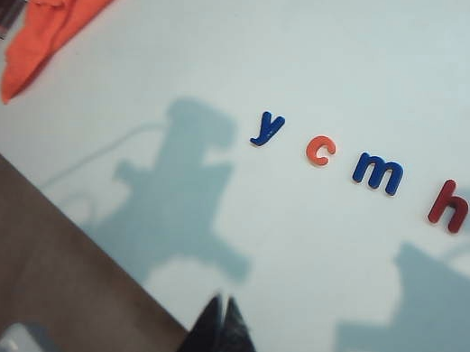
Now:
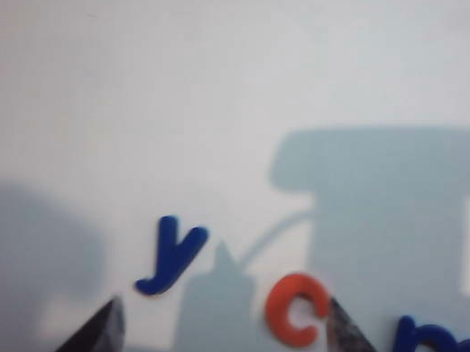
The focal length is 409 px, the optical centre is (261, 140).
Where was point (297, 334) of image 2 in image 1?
[318, 160]
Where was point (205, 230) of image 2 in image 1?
[283, 118]
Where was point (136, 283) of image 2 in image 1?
[250, 140]
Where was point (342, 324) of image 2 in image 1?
on the gripper
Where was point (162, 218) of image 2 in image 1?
[264, 112]
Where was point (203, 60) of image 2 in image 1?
[292, 39]
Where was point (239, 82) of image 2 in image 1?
[308, 51]
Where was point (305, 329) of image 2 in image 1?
[321, 158]
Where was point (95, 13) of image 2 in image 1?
[239, 13]
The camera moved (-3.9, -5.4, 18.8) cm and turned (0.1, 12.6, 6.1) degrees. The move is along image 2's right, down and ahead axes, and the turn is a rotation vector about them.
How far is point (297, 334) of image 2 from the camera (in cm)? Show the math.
In image 1: (318, 160)
Lens distortion: small
Corrected for the turn = (318, 160) rotated by (-0.1, -12.6, -6.1) degrees = (230, 159)
Disparity in y = 159 - 334 = -175 px
Pixels from centre = 159 - 140 = 19 px
Depth = (focal length * move down - pixels from centre * move ahead) / disparity = (409 * (-5.4) - 19 * 18.8) / (-175) = (-2208.6 - 357.2) / (-175) = -2565.8 / (-175) = 14.7 cm
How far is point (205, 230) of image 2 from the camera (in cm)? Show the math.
In image 1: (283, 118)
Lens distortion: small
Corrected for the turn = (283, 118) rotated by (-0.1, -12.6, -6.1) degrees = (190, 121)
Disparity in y = 121 - 230 = -109 px
Pixels from centre = 121 - 140 = -19 px
Depth = (focal length * move down - pixels from centre * move ahead) / disparity = (409 * (-5.4) - (-19) * 18.8) / (-109) = (-2208.6 - (-357.2)) / (-109) = -1851.4 / (-109) = 17.0 cm
